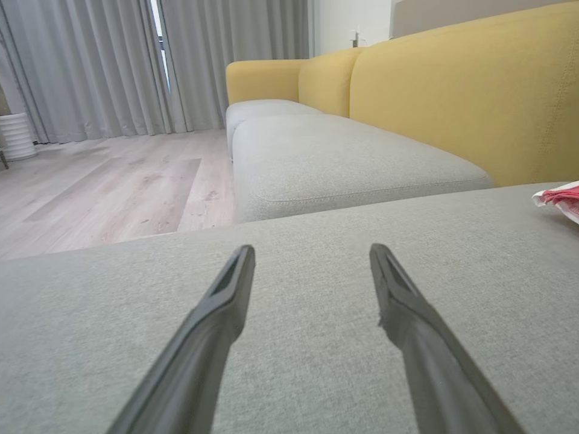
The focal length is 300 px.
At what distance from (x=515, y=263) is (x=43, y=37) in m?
3.989

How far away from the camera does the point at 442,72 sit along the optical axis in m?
0.817

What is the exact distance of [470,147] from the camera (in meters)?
0.729

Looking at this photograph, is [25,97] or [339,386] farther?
[25,97]

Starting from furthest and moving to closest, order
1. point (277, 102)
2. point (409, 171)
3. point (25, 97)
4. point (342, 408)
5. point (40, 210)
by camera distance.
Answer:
point (25, 97) > point (277, 102) > point (40, 210) > point (409, 171) > point (342, 408)

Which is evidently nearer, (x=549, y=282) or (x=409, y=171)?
(x=549, y=282)

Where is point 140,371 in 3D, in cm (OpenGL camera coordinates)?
(-8.7, -9.0, -17.2)

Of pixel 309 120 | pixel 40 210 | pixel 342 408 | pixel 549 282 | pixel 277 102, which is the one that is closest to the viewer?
pixel 342 408

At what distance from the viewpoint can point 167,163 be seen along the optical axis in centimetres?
214.8

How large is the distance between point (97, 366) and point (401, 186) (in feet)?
1.759

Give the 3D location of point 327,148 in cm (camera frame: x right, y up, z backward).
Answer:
(9.4, 16.7, -72.2)

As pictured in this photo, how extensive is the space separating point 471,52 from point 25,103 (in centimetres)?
387.2

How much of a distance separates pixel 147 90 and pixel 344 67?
95.92 inches

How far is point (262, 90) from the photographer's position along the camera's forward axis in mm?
2558

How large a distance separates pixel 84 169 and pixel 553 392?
101.28 inches

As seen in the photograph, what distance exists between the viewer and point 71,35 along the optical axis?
288.4 centimetres

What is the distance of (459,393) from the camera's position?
55mm

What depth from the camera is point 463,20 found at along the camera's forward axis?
110.9 cm

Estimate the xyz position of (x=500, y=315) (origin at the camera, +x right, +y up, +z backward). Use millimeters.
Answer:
(142, -66, -184)

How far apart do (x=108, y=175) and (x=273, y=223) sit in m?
1.949

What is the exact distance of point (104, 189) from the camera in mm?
1695

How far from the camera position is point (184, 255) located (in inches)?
11.62

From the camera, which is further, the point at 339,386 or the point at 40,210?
the point at 40,210
